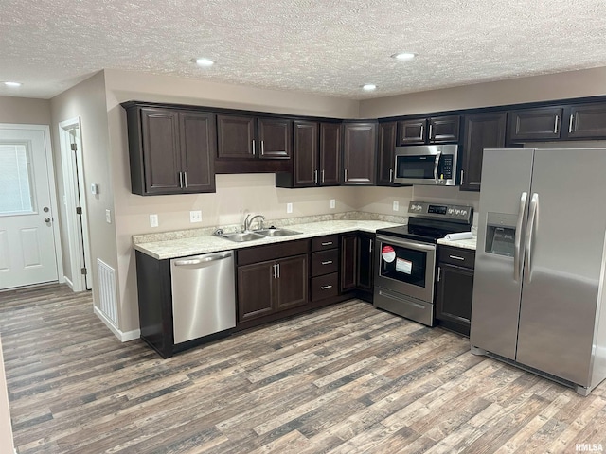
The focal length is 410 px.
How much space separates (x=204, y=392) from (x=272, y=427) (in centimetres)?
68

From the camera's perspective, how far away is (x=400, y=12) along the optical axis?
2219mm

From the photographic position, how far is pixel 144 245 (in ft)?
12.7

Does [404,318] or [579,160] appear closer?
[579,160]

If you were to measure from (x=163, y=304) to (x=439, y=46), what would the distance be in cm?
300

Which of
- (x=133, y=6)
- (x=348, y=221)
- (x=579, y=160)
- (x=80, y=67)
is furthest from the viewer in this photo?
(x=348, y=221)

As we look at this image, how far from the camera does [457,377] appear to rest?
3.32 m

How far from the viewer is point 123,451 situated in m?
2.46

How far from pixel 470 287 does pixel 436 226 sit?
1.03 metres

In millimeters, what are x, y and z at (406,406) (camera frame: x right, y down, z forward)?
(741, 1282, 2930)

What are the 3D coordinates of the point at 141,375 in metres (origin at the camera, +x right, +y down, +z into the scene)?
(-1.32, 1.22, 3.34)

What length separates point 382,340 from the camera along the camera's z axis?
4.00 meters

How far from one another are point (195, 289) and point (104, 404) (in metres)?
1.14

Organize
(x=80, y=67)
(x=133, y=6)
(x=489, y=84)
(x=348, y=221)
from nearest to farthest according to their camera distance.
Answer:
(x=133, y=6) → (x=80, y=67) → (x=489, y=84) → (x=348, y=221)

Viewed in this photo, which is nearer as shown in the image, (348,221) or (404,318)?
(404,318)

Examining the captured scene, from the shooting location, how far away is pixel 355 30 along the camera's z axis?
2531 millimetres

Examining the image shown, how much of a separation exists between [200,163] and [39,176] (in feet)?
9.94

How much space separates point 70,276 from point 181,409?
3.66 metres

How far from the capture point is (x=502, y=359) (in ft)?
11.8

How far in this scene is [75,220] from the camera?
17.5 feet

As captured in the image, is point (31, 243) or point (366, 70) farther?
point (31, 243)

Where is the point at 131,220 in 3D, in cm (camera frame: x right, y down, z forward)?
(-163, -6, 389)

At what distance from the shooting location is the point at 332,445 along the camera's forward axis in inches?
99.3
